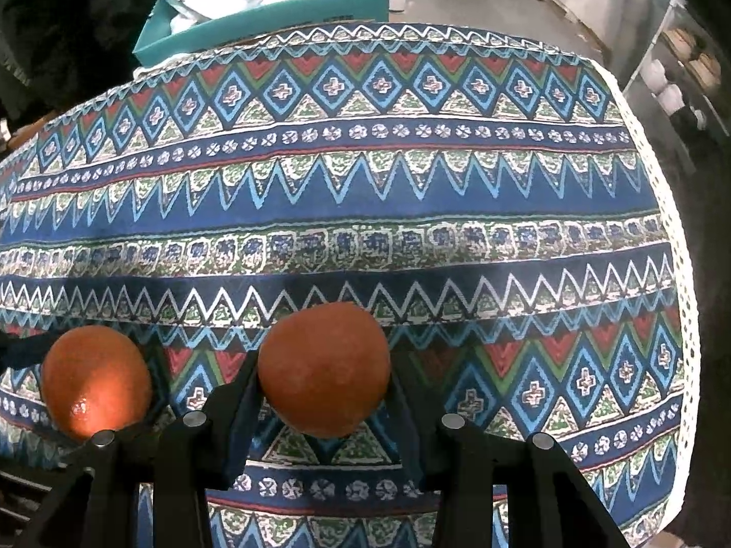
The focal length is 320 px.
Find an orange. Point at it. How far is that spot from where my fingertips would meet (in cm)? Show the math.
Where the fingertips would meet: pixel (325, 369), depth ≈ 12.9 cm
Orange: pixel (323, 365), depth ≈ 9.3 cm
Forward = object depth - fingertip depth = 9.3 - 12.9 = -3.6 cm
Right of the fingertips ≈ -0.1 cm
Down from the fingertips ≈ -1.1 cm
Total distance = sqrt(forward^2 + right^2 + down^2) = sqrt((-3.6)^2 + (-0.1)^2 + (-1.1)^2) = 3.8 cm
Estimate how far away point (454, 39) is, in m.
0.177
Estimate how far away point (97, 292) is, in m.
0.182
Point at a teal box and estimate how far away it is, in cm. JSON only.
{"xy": [212, 35], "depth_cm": 29.3}
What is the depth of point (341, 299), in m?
0.163
